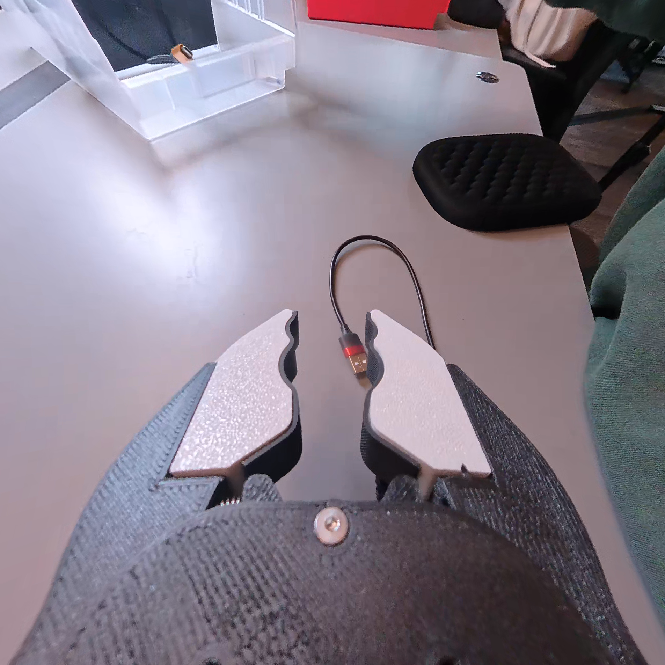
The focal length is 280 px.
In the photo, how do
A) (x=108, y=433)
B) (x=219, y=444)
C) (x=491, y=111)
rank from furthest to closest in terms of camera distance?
1. (x=491, y=111)
2. (x=108, y=433)
3. (x=219, y=444)

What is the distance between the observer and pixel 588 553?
50 millimetres

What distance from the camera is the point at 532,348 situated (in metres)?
0.209

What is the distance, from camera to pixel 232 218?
0.246 m

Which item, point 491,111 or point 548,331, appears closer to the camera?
point 548,331

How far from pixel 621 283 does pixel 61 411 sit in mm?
378

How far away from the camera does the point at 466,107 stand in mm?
375

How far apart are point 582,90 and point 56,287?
1150 mm

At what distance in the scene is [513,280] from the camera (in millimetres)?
239

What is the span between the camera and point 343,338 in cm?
19.3

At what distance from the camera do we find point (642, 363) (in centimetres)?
17.3

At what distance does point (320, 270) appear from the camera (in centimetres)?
22.7

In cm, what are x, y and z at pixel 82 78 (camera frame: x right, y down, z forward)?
(-25.8, -26.3, 29.2)

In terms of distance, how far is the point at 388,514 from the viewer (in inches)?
2.02

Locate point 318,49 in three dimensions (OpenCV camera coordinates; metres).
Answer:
(-0.021, -0.423, 0.421)

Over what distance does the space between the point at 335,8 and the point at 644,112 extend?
298.7 centimetres

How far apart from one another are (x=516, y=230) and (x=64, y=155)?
43.3cm

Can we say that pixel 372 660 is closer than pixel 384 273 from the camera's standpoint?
Yes

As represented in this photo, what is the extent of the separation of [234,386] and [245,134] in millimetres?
327

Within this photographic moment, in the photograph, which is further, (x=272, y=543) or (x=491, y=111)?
(x=491, y=111)

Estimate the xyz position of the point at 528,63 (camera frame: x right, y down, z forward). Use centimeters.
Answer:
(46.2, -63.6, 66.3)

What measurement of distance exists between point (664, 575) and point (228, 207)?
1.218 feet

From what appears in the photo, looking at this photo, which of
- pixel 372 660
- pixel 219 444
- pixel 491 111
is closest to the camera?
pixel 372 660
